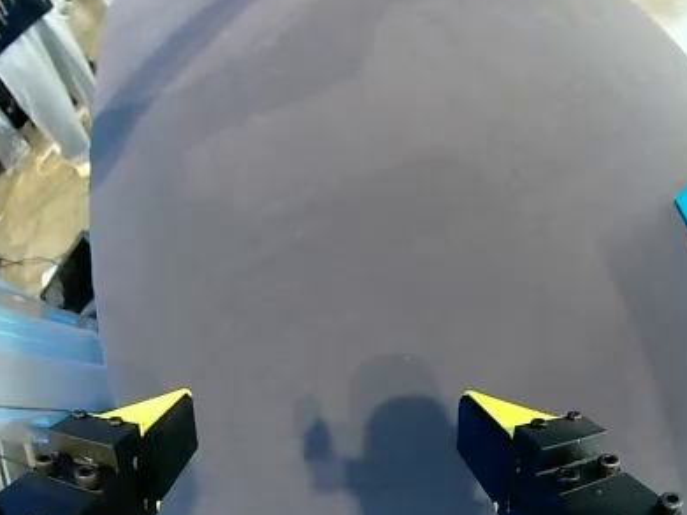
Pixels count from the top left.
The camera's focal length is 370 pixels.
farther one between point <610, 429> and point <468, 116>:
Point <468, 116>
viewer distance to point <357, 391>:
28.6 centimetres
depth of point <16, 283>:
135.8 centimetres
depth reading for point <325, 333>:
30.5 centimetres
